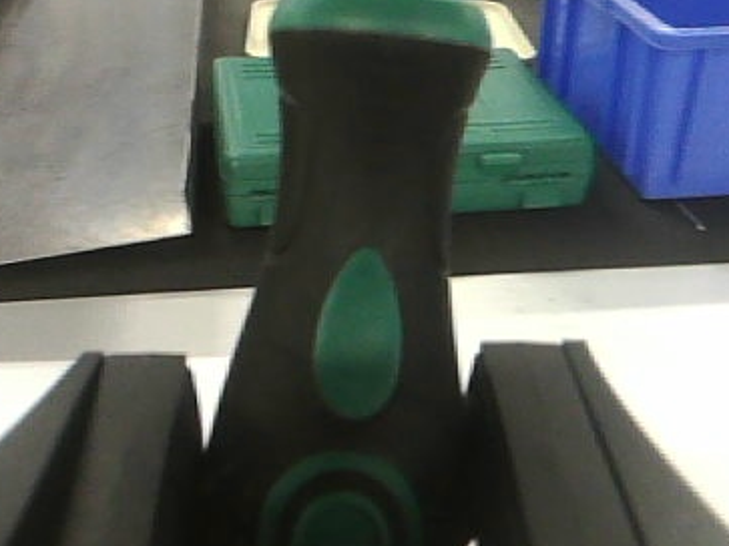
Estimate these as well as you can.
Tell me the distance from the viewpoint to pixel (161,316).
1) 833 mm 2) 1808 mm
1) 833 mm

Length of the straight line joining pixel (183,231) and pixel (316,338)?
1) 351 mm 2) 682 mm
2) 682 mm

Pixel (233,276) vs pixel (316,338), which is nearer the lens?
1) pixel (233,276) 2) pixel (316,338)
2) pixel (316,338)

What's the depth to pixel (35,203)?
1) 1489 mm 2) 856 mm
2) 856 mm

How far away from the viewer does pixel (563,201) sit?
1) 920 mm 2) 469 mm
1) 920 mm

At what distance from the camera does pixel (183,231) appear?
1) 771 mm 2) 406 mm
1) 771 mm

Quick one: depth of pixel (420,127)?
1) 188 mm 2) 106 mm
2) 106 mm

